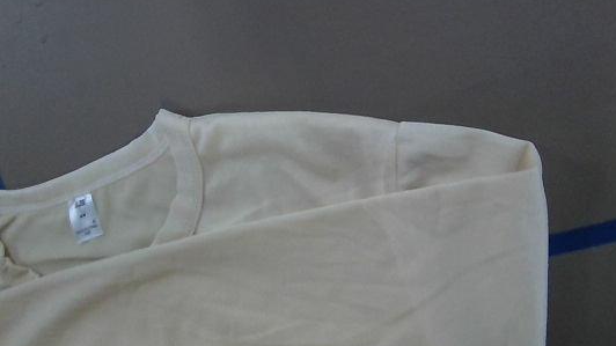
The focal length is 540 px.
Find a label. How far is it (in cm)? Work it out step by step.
Position in the image: (83, 214)
Edges: (76, 197), (90, 239)
Apparent size = √((90 − 76)² + (239 − 197)²) = 44 px
Physical size ≈ 2.6 cm
Distance = focal length × physical size / apparent size = 540 × 2.6 / 44 = 31.9 cm
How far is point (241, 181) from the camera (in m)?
0.285
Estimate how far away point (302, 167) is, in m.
0.273
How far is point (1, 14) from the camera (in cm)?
32.6
